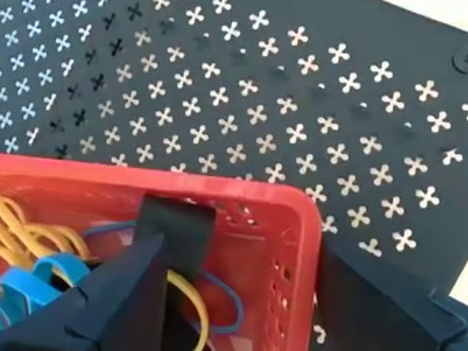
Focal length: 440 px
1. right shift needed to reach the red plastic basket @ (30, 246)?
no
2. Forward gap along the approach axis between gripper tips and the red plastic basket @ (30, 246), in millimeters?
34 mm in the pointing direction.
